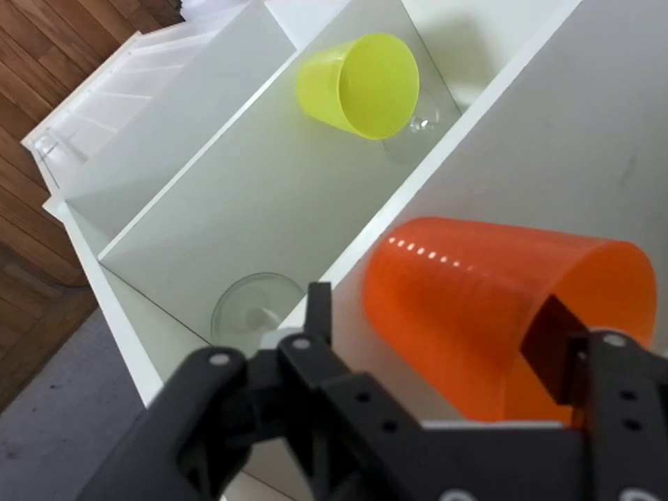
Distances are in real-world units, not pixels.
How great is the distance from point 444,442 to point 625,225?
0.292m

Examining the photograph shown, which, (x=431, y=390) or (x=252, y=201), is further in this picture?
(x=252, y=201)

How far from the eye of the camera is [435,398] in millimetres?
257

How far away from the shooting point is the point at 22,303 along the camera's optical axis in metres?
1.405

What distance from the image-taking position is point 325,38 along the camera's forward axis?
1.448ft

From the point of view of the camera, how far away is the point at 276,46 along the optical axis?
26.39 inches

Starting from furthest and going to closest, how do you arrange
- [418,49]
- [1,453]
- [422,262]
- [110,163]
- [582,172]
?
[1,453], [110,163], [418,49], [582,172], [422,262]

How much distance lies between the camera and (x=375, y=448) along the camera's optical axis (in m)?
0.081

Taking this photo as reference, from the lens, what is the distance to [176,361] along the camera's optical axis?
0.296 meters

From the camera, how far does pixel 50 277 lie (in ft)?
4.669

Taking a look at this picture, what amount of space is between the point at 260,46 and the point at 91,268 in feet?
1.297

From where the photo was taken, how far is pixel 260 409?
11.5cm

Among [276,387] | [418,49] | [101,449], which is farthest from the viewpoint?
[101,449]

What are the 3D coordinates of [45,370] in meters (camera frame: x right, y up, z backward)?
(-0.828, -0.345, -1.463)

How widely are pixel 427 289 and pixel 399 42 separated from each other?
0.866 feet

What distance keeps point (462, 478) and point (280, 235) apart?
39.9 cm

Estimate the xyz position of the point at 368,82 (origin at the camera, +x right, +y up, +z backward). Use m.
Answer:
(0.025, 0.124, -0.378)

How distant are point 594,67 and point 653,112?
71 millimetres

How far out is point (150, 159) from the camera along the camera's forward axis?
2.063 feet

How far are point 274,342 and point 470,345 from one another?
0.063m

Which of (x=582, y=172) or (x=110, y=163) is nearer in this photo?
(x=582, y=172)

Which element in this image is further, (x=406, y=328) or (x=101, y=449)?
(x=101, y=449)

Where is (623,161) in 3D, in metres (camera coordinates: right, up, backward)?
(0.167, 0.052, -0.296)
